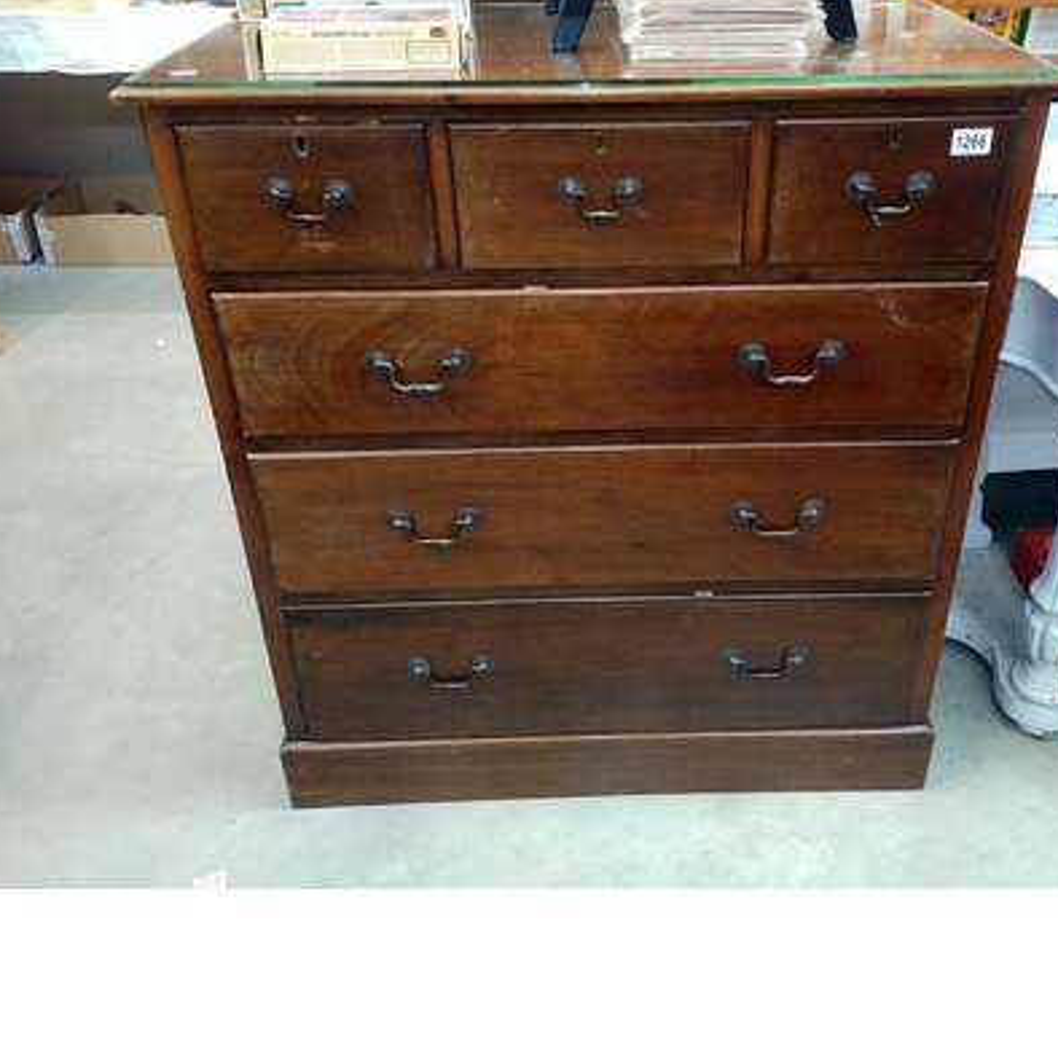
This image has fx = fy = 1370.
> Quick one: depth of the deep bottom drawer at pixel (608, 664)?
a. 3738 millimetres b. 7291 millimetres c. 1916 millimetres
c
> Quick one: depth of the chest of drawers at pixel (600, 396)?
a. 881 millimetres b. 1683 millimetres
b
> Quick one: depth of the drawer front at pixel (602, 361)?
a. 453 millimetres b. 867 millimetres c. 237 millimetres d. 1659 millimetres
d
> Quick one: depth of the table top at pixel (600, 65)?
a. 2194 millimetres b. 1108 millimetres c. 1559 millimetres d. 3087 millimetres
c
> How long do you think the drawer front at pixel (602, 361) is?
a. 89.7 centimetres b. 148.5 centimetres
a
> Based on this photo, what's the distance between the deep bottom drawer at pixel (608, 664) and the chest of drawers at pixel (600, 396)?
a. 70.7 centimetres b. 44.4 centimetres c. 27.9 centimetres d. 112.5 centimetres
b
